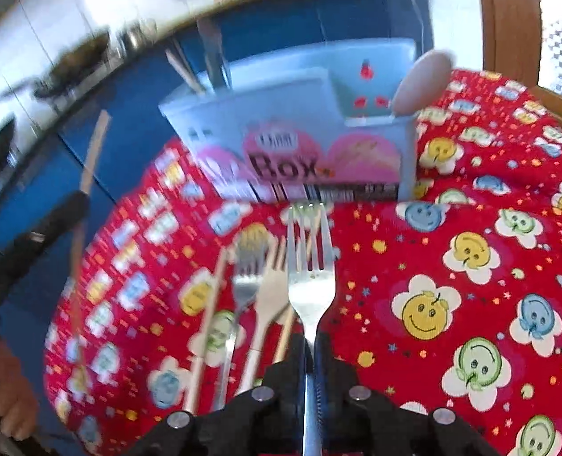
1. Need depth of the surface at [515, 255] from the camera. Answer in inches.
5.0 inches
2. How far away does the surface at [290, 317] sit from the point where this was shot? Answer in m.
0.159 metres
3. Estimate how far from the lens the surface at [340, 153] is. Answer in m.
0.177 metres
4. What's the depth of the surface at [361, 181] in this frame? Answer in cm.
19.1 centimetres
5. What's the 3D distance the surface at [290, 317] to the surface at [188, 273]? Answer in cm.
10.3 centimetres
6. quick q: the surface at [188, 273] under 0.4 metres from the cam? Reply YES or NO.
YES
